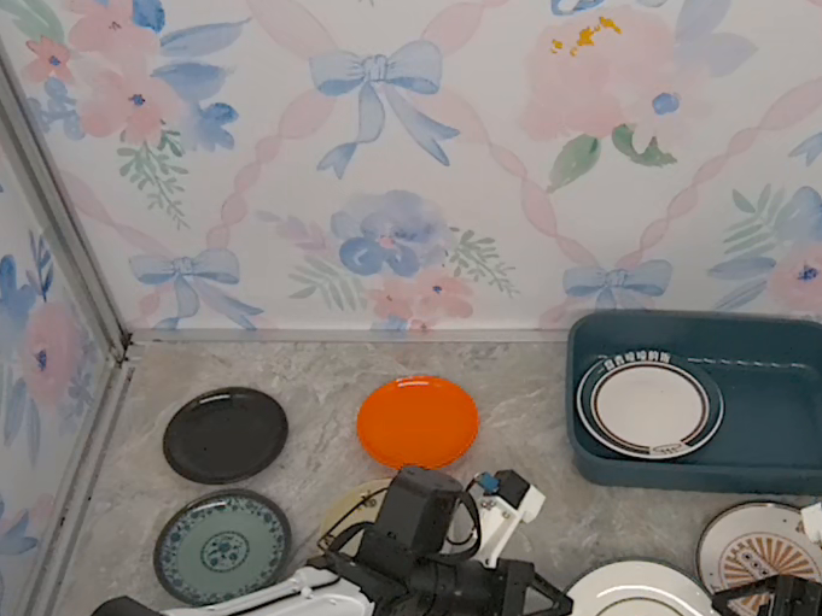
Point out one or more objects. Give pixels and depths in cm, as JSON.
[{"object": "black round plate", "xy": [220, 434], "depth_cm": 112.2}]
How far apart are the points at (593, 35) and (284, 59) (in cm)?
33.1
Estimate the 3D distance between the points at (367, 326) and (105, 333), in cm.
35.3
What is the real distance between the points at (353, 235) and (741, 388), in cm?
53.4
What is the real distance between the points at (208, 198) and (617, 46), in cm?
51.7
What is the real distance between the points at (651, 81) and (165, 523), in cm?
73.3
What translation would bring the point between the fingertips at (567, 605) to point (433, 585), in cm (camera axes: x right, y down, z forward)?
-12.2, -3.6, -9.6
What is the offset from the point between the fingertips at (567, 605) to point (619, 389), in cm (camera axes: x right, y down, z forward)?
9.0, -22.0, 29.4
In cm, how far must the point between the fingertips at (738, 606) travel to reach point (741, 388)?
39.4
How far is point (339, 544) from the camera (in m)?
0.75
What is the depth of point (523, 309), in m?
1.24
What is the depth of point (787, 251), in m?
1.17
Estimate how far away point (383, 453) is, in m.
1.10
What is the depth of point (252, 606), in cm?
56.8
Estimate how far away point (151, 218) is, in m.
1.12
